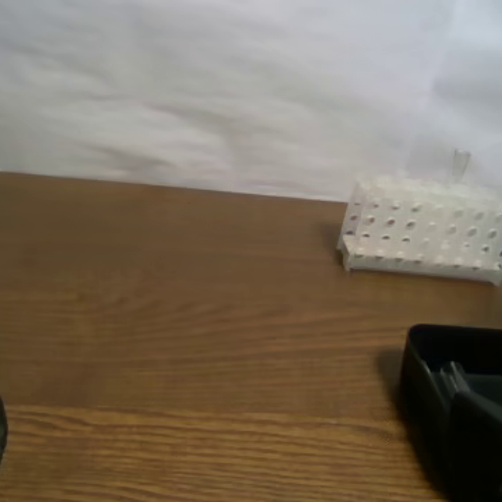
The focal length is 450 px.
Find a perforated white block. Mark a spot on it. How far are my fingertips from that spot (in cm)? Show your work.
Where the fingertips would meet: pixel (223, 419), depth ≈ 9.7 cm
Perforated white block: pixel (424, 227), depth ≈ 46.7 cm
Ahead = object depth − fingertip depth = 46.7 − 9.7 = 37.0 cm
Right of the fingertips ≈ 20.9 cm
Down from the fingertips ≈ -6.1 cm
Straight-line distance = √(ahead² + right² + down²) = √(37.0² + 20.9² + (-6.1)²) = 42.9 cm
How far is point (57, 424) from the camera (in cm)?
28.6
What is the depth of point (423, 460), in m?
0.293
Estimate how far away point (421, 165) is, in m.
0.626
